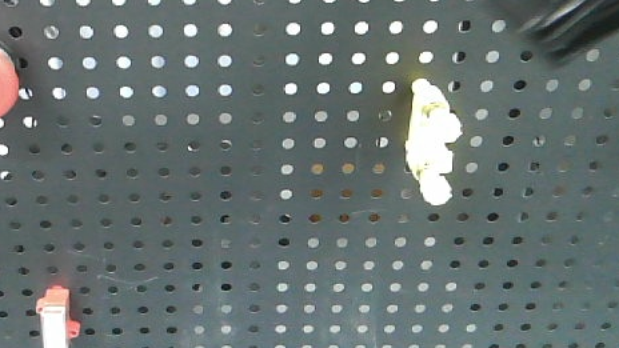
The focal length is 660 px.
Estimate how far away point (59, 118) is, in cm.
31.8
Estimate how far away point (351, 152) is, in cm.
33.2
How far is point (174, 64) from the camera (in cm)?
30.9
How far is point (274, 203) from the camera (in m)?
0.346
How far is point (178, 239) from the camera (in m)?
0.356
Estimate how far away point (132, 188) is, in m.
0.339
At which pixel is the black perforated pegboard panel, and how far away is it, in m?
(106, 99), 0.316 m
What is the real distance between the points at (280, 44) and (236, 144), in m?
0.058
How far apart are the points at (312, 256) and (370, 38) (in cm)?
13.2
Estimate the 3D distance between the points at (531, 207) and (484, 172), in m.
0.035
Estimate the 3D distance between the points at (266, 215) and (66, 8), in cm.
15.0
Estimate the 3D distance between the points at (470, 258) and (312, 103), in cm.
13.5
